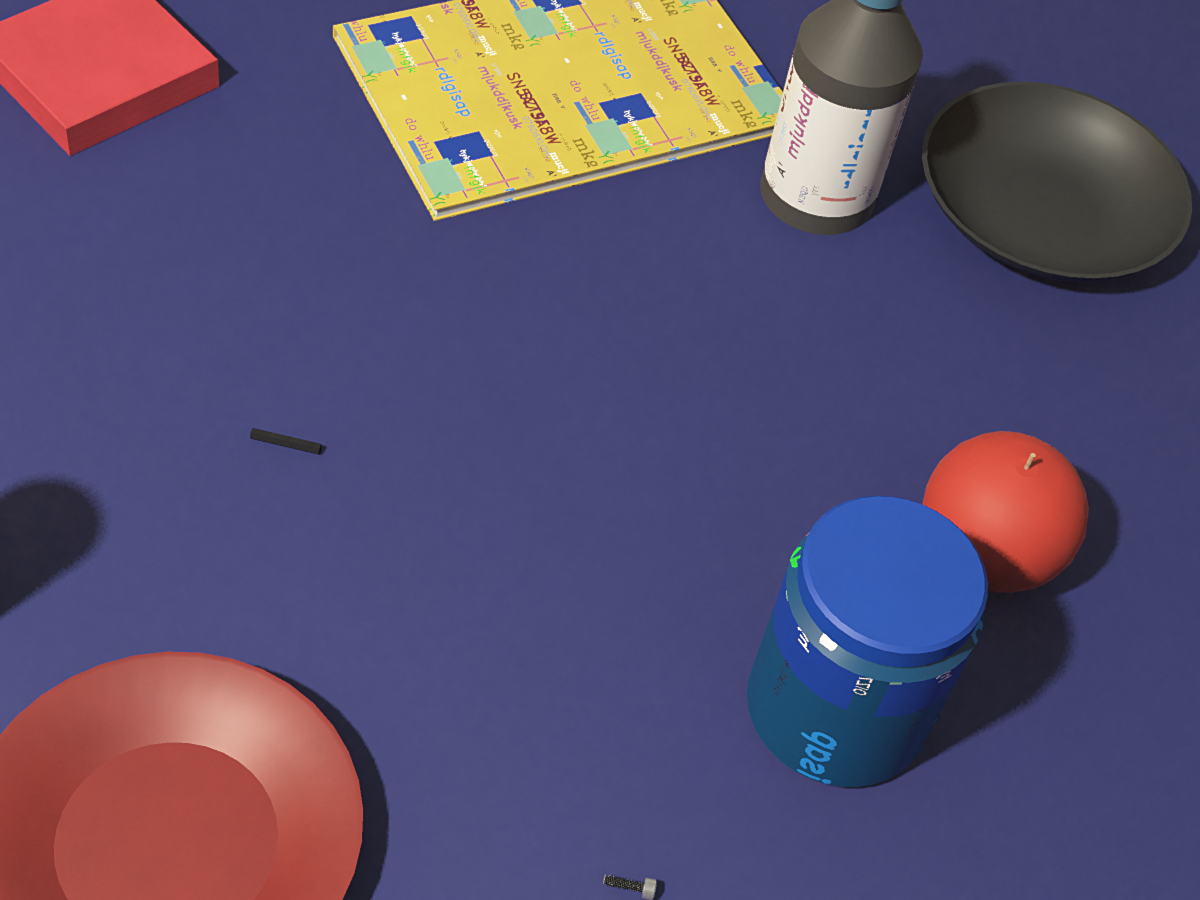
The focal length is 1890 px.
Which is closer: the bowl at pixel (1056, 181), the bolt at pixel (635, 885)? The bolt.
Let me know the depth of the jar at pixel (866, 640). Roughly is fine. Approx. 31 inches.
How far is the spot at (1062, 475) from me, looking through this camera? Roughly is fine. Approx. 36 inches.
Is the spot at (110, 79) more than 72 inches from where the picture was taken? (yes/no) No.
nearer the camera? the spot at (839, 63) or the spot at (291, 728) The spot at (291, 728).
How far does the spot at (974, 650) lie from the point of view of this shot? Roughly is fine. Approx. 37 inches.
